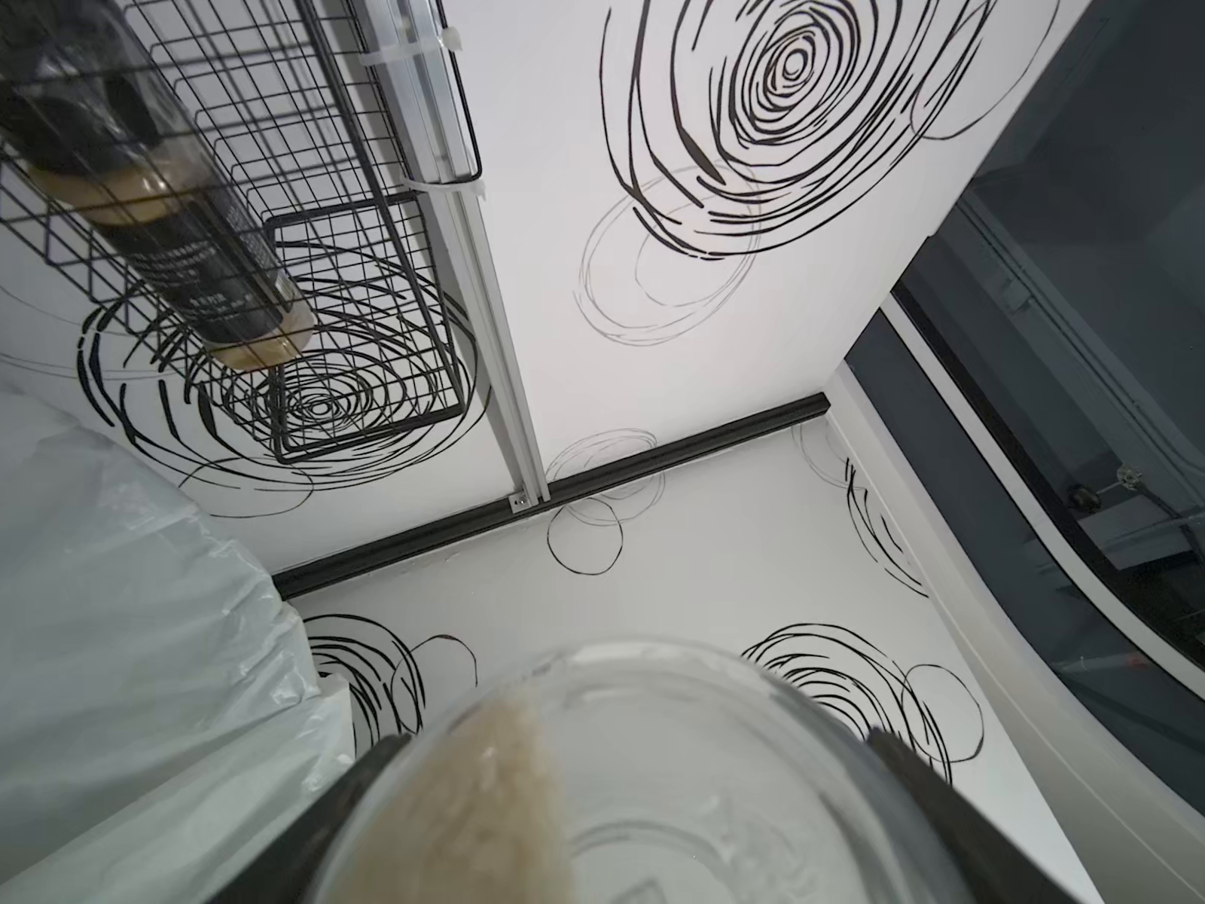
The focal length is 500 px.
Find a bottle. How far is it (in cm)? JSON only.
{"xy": [47, 64], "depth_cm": 11.4}
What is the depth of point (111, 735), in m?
0.197
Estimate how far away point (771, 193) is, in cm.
46.6
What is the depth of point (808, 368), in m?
0.791
